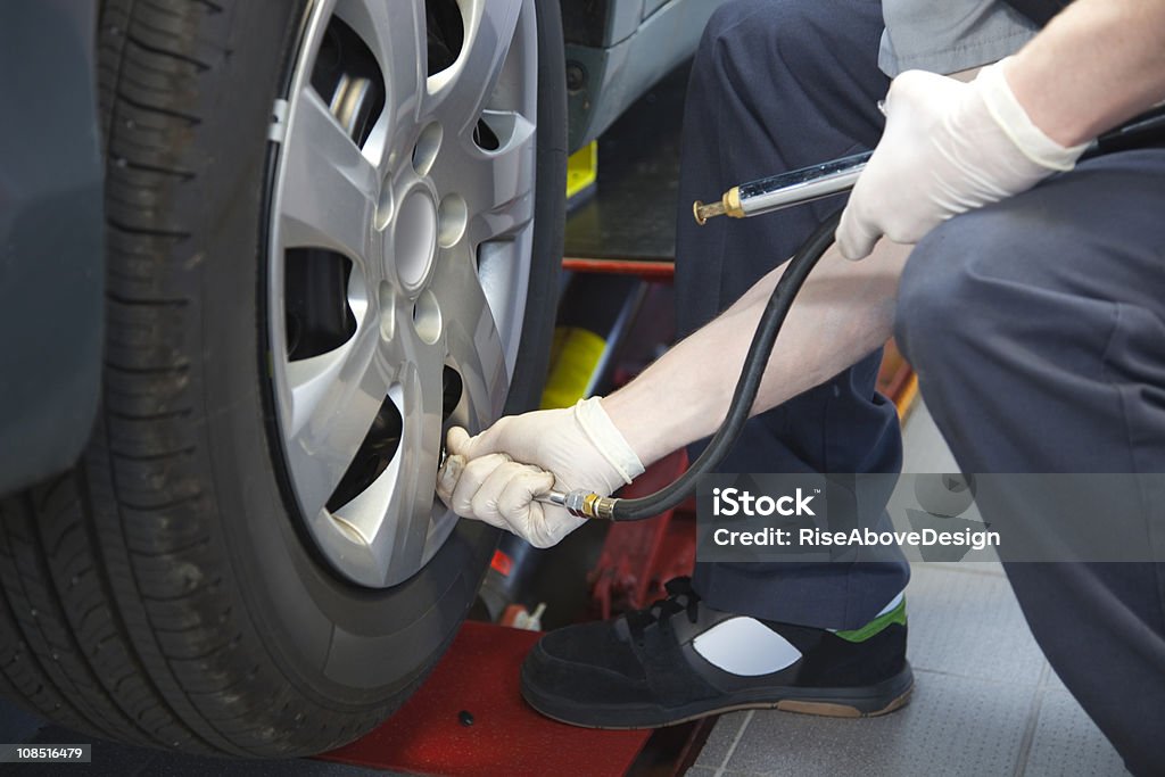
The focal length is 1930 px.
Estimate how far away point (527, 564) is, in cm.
177.4
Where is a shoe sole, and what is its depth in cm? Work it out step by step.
Location: (791, 702)
Endpoints: (536, 710), (914, 688)
Size in the image = sqrt((914 - 536)^2 + (710 - 688)^2) = 379 px
Physical size: about 28.7 cm
Depth = focal length * physical size / size in the image = 1930 * 28.7 / 379 = 146.2 cm
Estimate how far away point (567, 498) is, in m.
1.318
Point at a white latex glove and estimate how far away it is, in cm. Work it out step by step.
Location: (944, 157)
Endpoints: (837, 228), (1024, 110)
Size in the image = sqrt((1024 - 837)^2 + (228 - 110)^2) = 221 px
Physical size: about 13.3 cm
Depth = focal length * physical size / size in the image = 1930 * 13.3 / 221 = 116.1 cm
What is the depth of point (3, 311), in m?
0.993
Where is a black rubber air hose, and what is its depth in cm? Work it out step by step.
Location: (744, 381)
Endpoints: (642, 519), (842, 208)
Size in the image = sqrt((842 - 642)^2 + (519 - 208)^2) = 370 px
Physical size: about 23.6 cm
Depth = focal length * physical size / size in the image = 1930 * 23.6 / 370 = 123.1 cm
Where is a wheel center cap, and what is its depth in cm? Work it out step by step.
Location: (415, 238)
Endpoints: (410, 290), (420, 187)
Size in the image = sqrt((420 - 410)^2 + (290 - 187)^2) = 103 px
Physical size: about 7.0 cm
Depth = focal length * physical size / size in the image = 1930 * 7.0 / 103 = 131.2 cm
